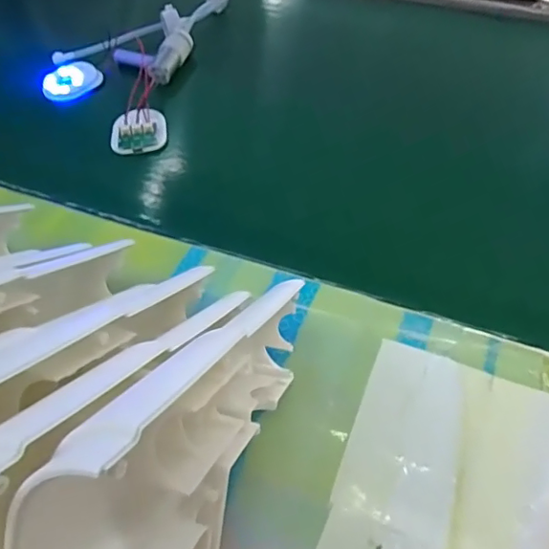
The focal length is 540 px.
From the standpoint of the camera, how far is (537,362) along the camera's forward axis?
0.33m

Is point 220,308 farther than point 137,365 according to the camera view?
Yes

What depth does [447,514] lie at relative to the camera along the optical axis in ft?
0.94

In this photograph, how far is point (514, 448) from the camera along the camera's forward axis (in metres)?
0.30

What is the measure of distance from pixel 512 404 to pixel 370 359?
8.4 cm

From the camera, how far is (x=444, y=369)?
328 mm

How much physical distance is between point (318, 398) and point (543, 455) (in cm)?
12.6

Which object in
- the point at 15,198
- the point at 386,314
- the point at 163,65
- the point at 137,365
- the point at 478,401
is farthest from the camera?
the point at 163,65

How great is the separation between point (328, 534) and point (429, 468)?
6.5cm

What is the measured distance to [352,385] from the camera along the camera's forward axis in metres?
0.33

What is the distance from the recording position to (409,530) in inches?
11.14

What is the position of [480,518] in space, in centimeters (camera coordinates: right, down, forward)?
(10.7, 12.7, 28.2)

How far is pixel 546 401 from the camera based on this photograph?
314 millimetres

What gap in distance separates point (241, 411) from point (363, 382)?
9.8cm

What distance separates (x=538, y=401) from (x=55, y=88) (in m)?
0.51

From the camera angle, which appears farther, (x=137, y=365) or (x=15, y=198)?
(x=15, y=198)

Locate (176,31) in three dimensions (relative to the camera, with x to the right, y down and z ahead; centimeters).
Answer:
(-10.2, -25.2, 56.2)

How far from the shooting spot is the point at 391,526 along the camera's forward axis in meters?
0.28

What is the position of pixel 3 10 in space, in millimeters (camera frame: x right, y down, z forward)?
(-431, -419, 863)

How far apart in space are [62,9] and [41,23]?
4.5 cm

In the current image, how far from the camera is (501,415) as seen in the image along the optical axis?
309 millimetres

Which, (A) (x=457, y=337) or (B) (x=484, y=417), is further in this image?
(A) (x=457, y=337)

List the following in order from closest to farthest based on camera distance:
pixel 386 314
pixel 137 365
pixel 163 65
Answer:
pixel 137 365, pixel 386 314, pixel 163 65
